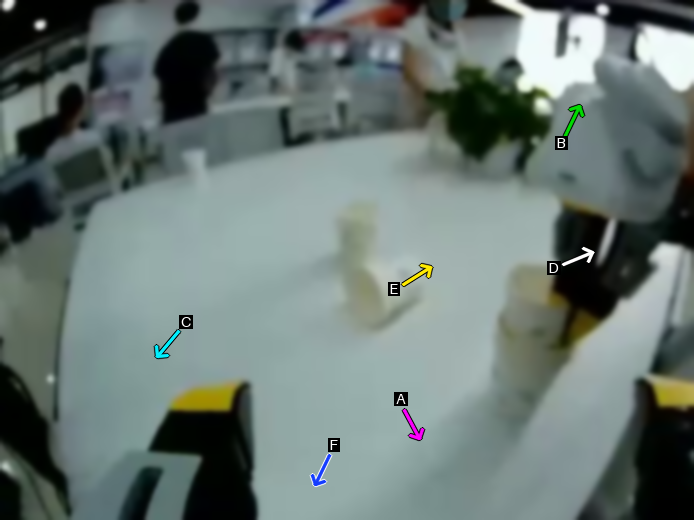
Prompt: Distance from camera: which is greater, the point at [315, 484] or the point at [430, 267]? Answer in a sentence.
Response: The point at [430, 267] is deeper.

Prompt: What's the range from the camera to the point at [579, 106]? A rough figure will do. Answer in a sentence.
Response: It's roughly 5 inches from the lens.

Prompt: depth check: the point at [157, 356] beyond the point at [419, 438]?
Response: Yes

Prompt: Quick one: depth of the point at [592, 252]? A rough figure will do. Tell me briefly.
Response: 8 inches or so.

